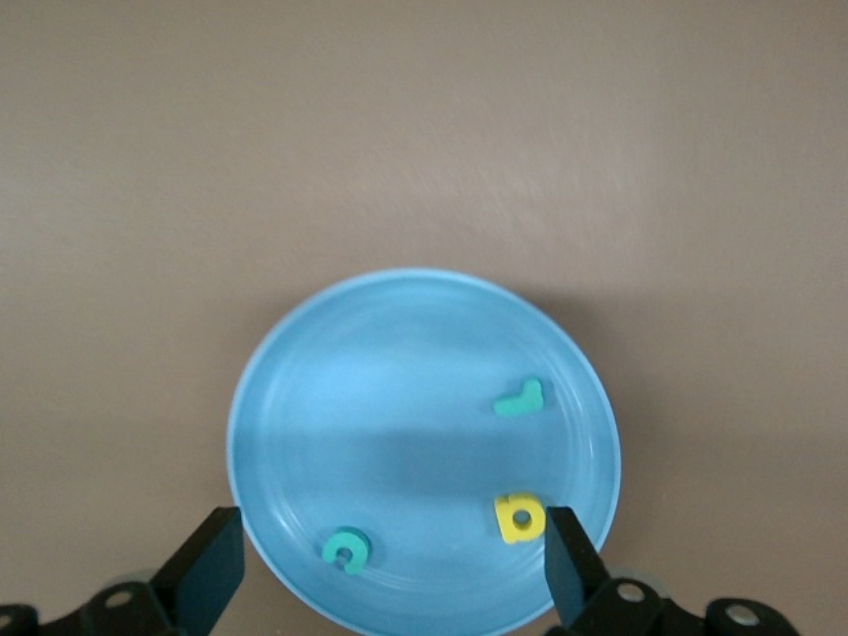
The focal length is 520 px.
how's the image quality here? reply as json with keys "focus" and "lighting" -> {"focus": "slightly soft", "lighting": "dim and diffuse with soft shadows"}
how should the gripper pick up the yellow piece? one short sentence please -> close the jaws gently on its outer edges and lift it straight up.
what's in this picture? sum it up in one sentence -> a blue plate holding a yellow letter-like piece and two teal pieces sits on a plain beige-brown surface, with two black gripper fingers at the bottom edge.
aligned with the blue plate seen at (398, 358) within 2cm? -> no
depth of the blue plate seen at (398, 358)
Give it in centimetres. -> 26.8
